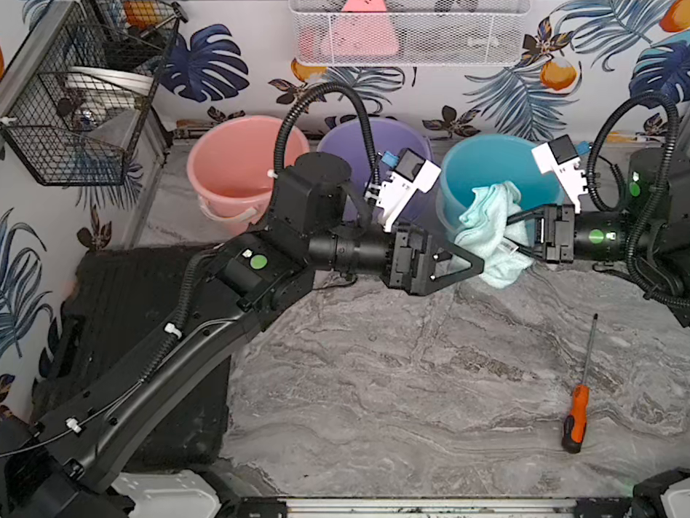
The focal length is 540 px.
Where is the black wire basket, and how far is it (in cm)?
(72, 107), 84.5 cm
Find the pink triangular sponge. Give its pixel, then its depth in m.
(363, 28), 0.925 m
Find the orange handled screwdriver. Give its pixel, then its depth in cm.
(573, 435), 81.9 cm
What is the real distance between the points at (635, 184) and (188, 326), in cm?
44.6
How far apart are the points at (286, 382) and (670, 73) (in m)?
0.972
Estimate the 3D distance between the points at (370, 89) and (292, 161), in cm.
66.5
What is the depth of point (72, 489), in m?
0.383
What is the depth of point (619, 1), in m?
0.992
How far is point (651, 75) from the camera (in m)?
1.130
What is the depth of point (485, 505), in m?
0.794
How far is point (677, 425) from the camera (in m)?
0.856
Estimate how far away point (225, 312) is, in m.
0.475
